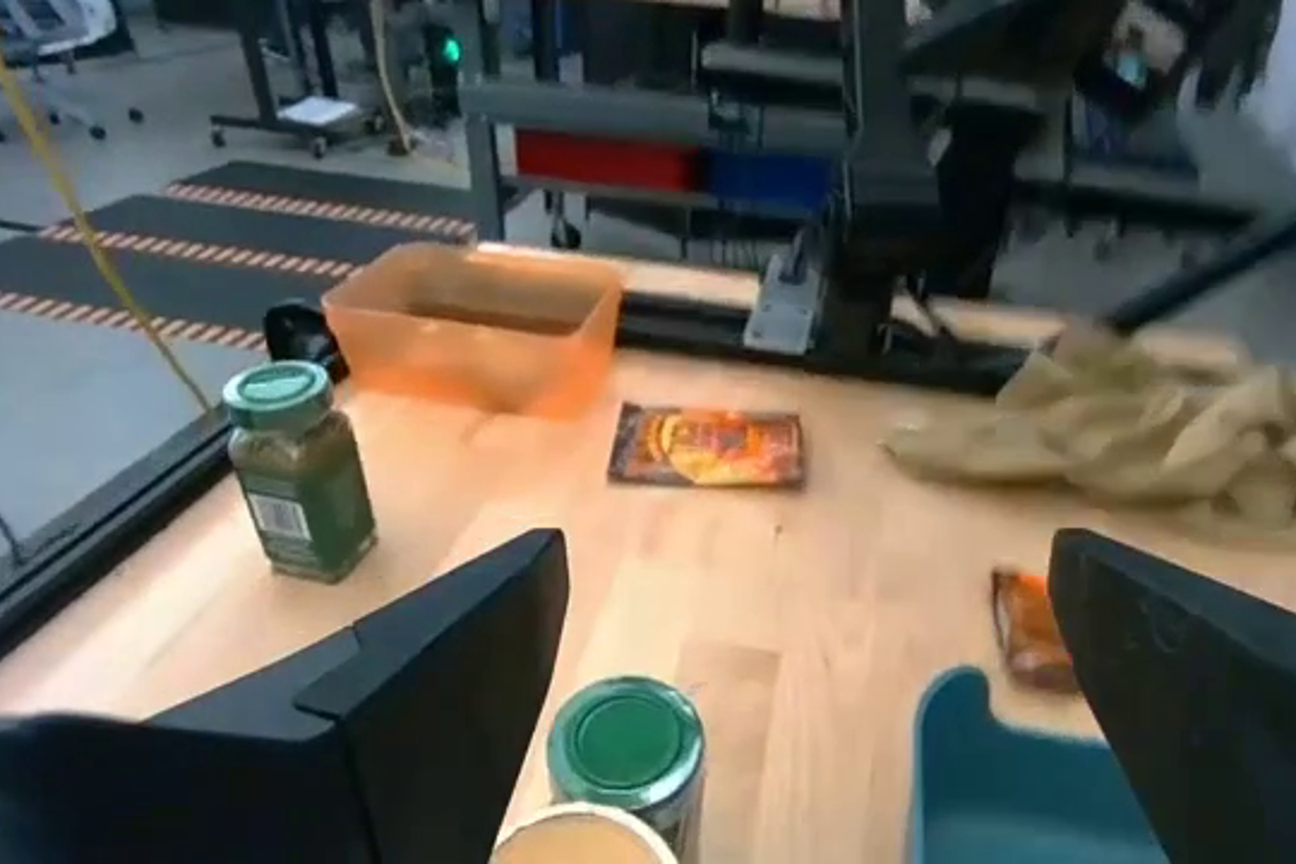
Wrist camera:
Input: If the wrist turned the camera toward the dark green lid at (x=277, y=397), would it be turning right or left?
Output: Left
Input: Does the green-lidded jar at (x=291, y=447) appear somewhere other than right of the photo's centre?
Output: Yes
